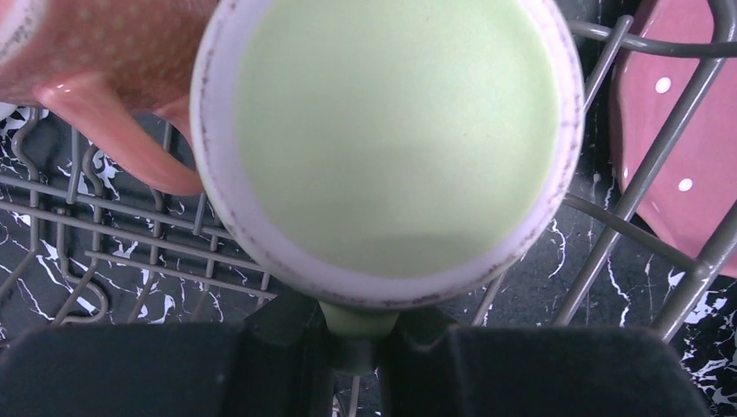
- the dish rack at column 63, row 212 axial distance ahead of gripper (metres): 0.034
- the pink dotted plate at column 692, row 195 L/R of the fingertips: right
- the dish rack left/right from fingers (metres; use signs: + is right): -0.144
- forward distance from fingertips along the gripper's pointing direction to the pink dotted plate (metres): 0.039
